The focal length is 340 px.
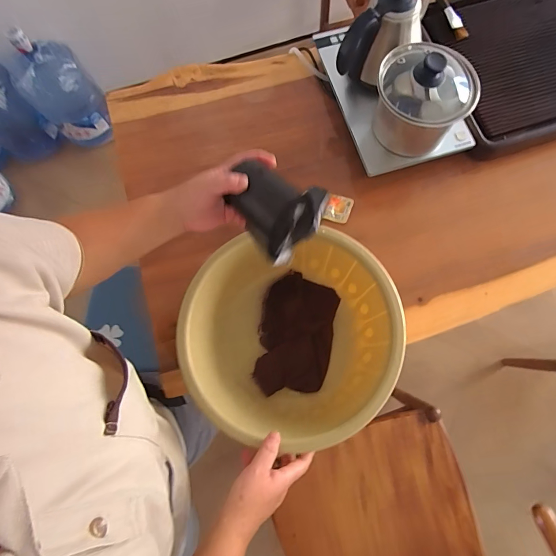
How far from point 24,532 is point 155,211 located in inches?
13.06

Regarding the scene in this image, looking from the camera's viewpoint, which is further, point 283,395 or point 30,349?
point 283,395

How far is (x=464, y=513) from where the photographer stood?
82.2cm

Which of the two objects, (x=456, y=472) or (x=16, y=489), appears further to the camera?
(x=456, y=472)

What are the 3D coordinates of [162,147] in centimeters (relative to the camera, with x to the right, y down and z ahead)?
(-26.3, -30.1, 79.4)

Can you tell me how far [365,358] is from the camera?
0.592 metres

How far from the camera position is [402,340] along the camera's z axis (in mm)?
493

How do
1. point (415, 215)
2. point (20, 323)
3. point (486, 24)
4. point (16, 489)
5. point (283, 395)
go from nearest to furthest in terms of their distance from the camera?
1. point (16, 489)
2. point (20, 323)
3. point (283, 395)
4. point (415, 215)
5. point (486, 24)

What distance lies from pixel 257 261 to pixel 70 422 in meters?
0.417

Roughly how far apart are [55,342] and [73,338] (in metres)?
0.018

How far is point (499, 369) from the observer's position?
4.337 ft

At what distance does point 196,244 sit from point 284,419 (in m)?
0.367

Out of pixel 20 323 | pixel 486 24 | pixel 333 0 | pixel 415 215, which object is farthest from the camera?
pixel 333 0

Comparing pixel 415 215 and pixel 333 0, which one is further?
pixel 333 0

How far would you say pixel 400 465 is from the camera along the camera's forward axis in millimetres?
870

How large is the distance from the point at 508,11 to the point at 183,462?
45.12 inches

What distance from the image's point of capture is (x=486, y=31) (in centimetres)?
74.8

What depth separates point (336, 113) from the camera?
75.4 cm

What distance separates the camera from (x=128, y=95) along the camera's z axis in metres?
0.803

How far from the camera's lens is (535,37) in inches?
29.24

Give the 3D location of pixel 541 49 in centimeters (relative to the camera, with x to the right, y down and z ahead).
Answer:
(61.3, -53.2, 73.9)

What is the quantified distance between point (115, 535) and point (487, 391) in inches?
57.82

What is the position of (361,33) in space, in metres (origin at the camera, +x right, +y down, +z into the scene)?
(0.151, -0.441, 0.593)
